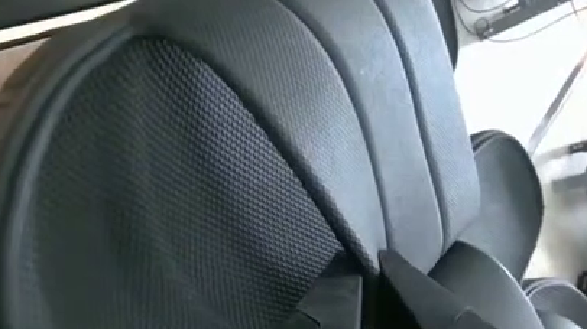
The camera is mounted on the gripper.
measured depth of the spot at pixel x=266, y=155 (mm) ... 105
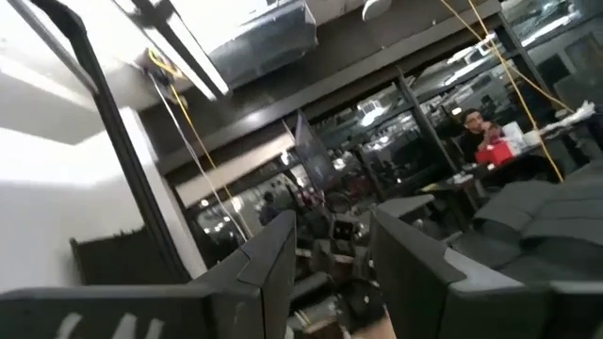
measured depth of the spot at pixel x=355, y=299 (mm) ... 729
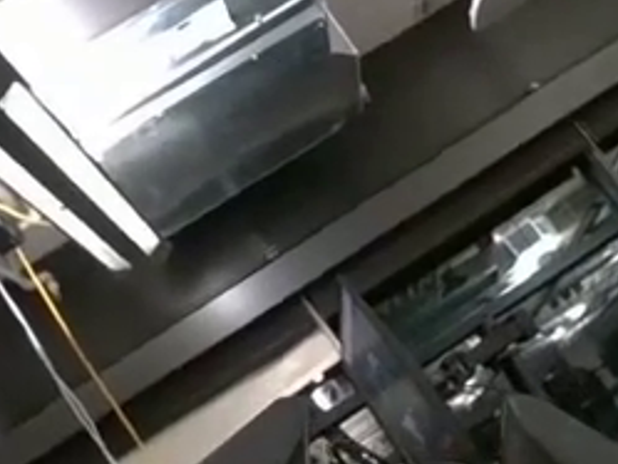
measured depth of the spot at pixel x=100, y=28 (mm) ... 2678
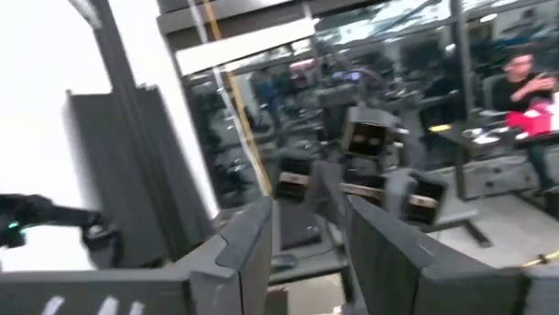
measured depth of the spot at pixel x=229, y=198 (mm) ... 4187
